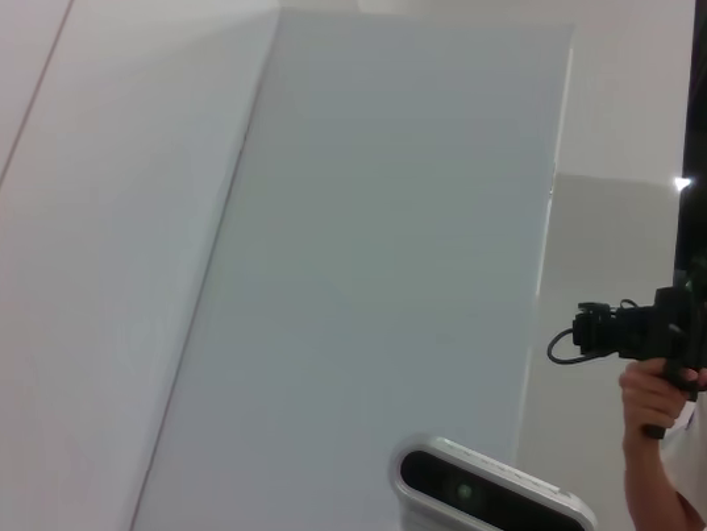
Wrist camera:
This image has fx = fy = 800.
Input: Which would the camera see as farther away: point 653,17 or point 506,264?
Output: point 653,17
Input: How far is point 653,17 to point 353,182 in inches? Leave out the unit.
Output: 60.9
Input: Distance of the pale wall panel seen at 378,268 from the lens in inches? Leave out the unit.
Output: 36.3
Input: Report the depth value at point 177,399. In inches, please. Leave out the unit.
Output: 35.2
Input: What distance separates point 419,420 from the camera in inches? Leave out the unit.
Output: 33.7
